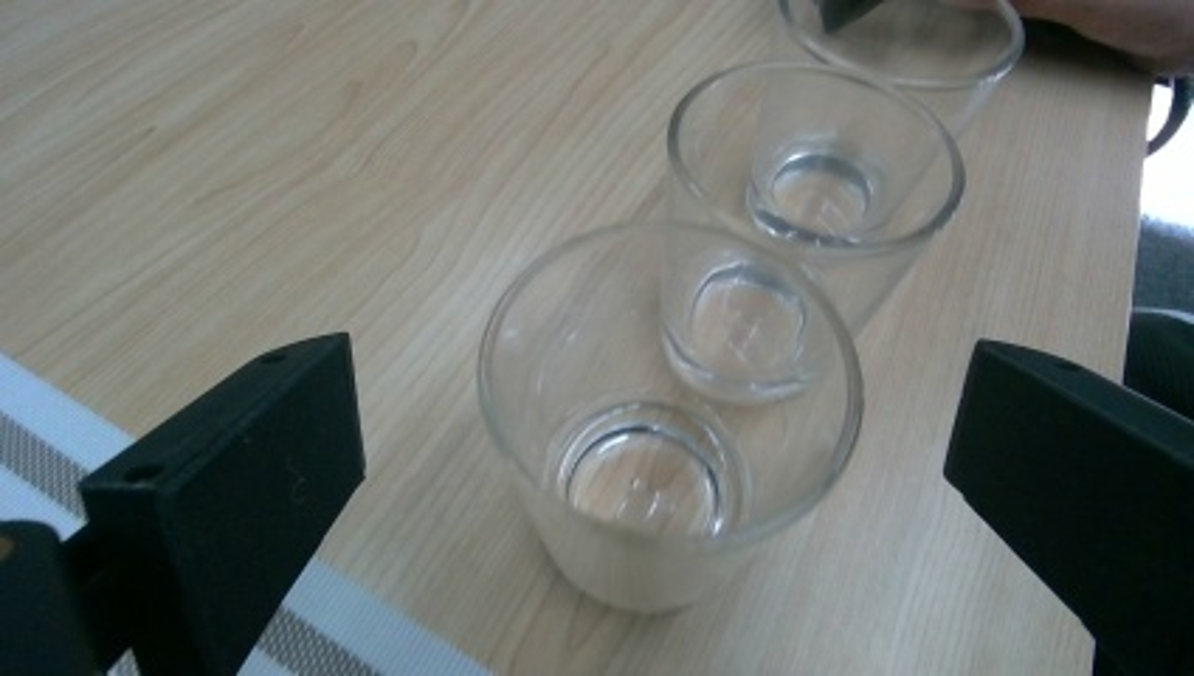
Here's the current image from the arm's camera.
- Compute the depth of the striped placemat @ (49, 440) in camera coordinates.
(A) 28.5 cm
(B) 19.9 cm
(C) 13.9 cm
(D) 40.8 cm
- (B)
